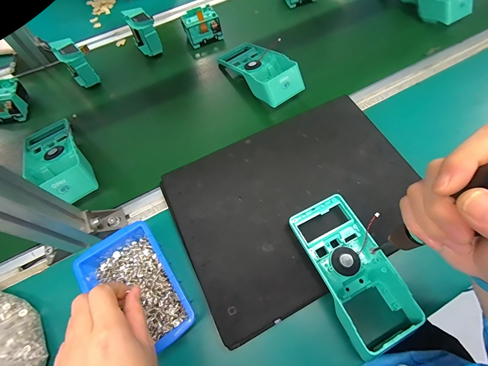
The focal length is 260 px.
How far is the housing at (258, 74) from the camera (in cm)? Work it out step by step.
Edge pixels: (238, 45), (294, 95)
Real size: about 14.5 cm
Apparent size = sqrt((294 - 238)^2 + (95 - 45)^2) = 75 px
Depth = focal length * real size / apparent size = 260 * 14.5 / 75 = 50.3 cm
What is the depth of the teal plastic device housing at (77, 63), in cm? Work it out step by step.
Edge pixels: (57, 40), (94, 85)
Real size: about 11.5 cm
Apparent size = sqrt((94 - 57)^2 + (85 - 40)^2) = 58 px
Depth = focal length * real size / apparent size = 260 * 11.5 / 58 = 51.6 cm
